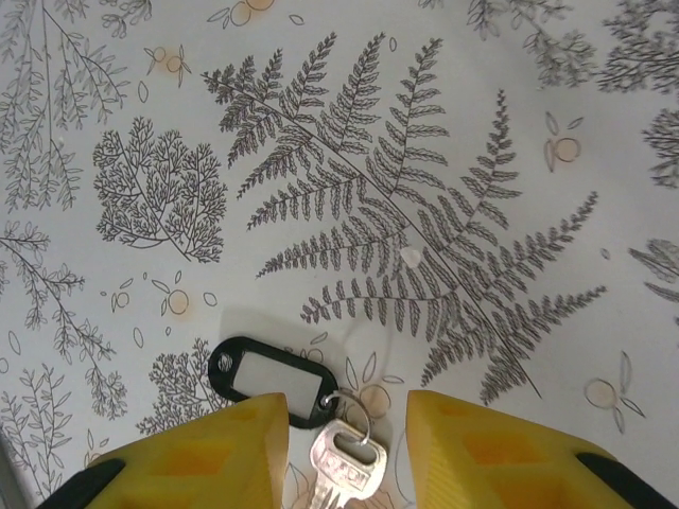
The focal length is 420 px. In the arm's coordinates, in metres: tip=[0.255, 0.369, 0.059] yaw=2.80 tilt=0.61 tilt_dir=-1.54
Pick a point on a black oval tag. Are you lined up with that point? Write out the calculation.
Black oval tag: pixel (274, 380)
Going straight down, the gripper lands at: (379, 379)
Error right in the picture ≈ -0.037 m
Error up in the picture ≈ -0.001 m
Picture right, in the arm's axes = (cos(yaw), sin(yaw)) = (cos(2.80), sin(2.80)) = (-0.942, 0.335)
Picture up, in the arm's axes = (-sin(yaw), cos(yaw)) = (-0.335, -0.942)
Move = error right × picture right + error up × picture up = -0.037 × (-0.942, 0.335) + (-0.001) × (-0.335, -0.942) = (0.035, -0.011) m
Goal = tip + move = (0.255, 0.369) + (0.035, -0.011) = (0.290, 0.358) m
Distance to move = √(0.035² + (-0.011)²) = 0.037 m
Lined up (within 0.02 m)? 0.037 ≥ 0.02, so no
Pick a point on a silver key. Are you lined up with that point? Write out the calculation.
Silver key: pixel (346, 474)
Going straight down, the gripper lands at: (379, 379)
Error right in the picture ≈ -0.012 m
Error up in the picture ≈ -0.031 m
Picture right, in the arm's axes = (cos(yaw), sin(yaw)) = (cos(2.80), sin(2.80)) = (-0.942, 0.335)
Picture up, in the arm's axes = (-sin(yaw), cos(yaw)) = (-0.335, -0.942)
Move = error right × picture right + error up × picture up = -0.012 × (-0.942, 0.335) + (-0.031) × (-0.335, -0.942) = (0.022, 0.025) m
Goal = tip + move = (0.255, 0.369) + (0.022, 0.025) = (0.277, 0.394) m
Distance to move = √(0.022² + 0.025²) = 0.033 m
Lined up (within 0.02 m)? 0.033 ≥ 0.02, so no
